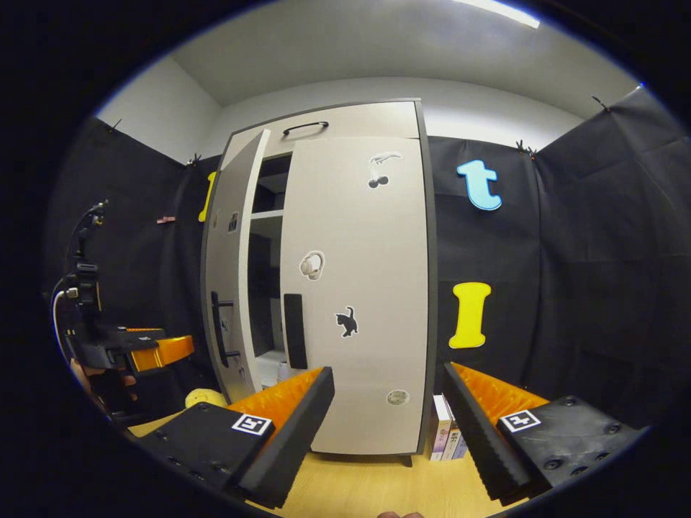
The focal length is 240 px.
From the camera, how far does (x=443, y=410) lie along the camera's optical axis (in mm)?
432

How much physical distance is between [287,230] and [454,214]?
74.3 centimetres

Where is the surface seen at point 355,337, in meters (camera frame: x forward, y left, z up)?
(0.387, -0.015, -0.157)

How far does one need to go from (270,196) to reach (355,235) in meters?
0.508

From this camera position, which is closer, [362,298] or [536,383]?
[362,298]

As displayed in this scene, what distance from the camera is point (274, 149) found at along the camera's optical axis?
48.5 cm

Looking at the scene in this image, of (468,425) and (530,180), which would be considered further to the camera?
(530,180)

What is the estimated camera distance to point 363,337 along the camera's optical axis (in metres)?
0.385

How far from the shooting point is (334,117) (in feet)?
1.521

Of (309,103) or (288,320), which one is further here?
(309,103)

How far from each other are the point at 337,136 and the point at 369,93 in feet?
4.082

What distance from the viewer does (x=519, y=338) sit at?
761 mm

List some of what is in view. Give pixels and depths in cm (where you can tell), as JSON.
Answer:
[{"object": "wooden floor", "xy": [368, 496]}, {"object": "yellow plush toy", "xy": [206, 397]}, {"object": "shoe cabinet", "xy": [353, 129], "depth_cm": 44.5}]

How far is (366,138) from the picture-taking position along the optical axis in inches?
17.00

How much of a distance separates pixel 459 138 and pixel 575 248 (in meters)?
0.846

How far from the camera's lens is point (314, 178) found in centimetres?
44.1

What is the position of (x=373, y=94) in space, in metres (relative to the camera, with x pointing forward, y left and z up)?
(1.194, -0.124, 1.277)

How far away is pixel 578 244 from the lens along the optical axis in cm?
55.2
